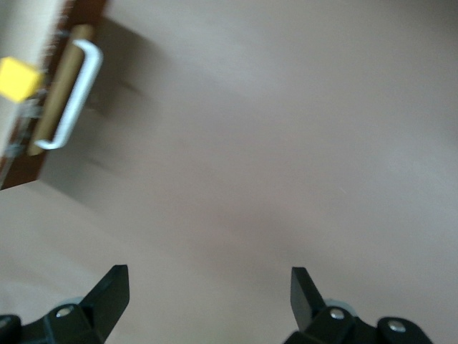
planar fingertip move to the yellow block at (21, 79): Left: 10.9 inches, then up: 6.4 inches.
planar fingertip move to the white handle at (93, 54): Left: 7.7 inches, then up: 8.2 inches.
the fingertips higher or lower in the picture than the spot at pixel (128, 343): Higher.
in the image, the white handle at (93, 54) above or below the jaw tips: Above.
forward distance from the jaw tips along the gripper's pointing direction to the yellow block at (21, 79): 9.4 inches.
